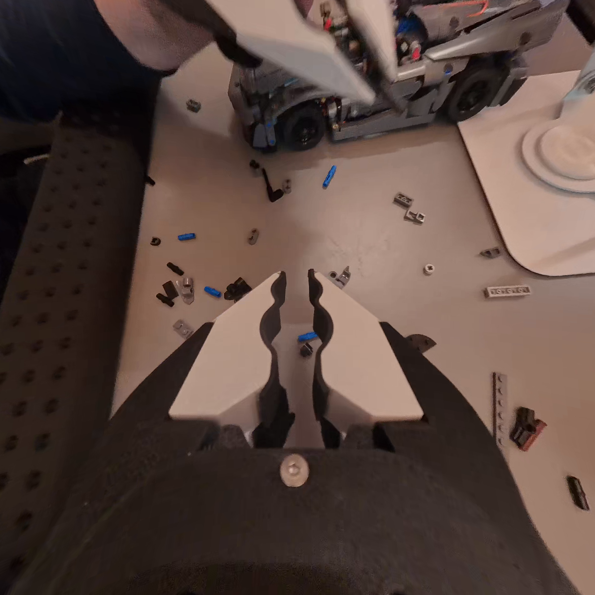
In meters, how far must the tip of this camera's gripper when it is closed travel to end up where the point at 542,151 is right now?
0.26

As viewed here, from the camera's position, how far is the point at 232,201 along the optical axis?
246mm

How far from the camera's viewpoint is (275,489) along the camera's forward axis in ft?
0.15

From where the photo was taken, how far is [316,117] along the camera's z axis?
0.756 ft

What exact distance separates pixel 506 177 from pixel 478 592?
0.977 ft

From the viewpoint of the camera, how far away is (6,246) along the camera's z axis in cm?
26.4

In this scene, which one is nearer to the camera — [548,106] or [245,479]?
[245,479]

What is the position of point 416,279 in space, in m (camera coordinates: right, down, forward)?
(0.099, -0.015, 0.208)

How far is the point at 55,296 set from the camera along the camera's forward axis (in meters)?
0.20

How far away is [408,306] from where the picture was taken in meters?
0.20

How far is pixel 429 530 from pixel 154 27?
1.068 feet

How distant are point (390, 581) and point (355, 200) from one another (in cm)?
24.5

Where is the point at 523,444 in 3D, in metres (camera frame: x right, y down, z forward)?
(0.147, 0.096, 0.162)

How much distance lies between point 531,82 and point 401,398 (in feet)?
1.29

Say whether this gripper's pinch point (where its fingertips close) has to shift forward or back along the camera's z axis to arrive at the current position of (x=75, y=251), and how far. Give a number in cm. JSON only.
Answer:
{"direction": "forward", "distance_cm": 6.0}

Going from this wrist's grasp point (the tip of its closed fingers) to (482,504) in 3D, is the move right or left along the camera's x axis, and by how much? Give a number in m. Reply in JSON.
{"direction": "right", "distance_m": 0.035}

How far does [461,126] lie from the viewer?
25.3 cm

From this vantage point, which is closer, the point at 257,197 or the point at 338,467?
the point at 338,467

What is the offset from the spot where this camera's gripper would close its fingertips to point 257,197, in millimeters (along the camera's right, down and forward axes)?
(-40, -83, 93)

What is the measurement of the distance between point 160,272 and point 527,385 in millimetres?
303

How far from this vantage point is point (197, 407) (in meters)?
0.07

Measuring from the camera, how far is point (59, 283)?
204 millimetres

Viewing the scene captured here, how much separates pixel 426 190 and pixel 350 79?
16.6 cm

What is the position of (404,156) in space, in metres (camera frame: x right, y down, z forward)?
(0.108, -0.142, 0.251)

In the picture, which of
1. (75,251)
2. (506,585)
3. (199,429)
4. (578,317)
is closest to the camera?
(506,585)

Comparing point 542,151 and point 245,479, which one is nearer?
point 245,479

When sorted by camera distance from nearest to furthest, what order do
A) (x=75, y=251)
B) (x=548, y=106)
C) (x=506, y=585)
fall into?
(x=506, y=585), (x=75, y=251), (x=548, y=106)
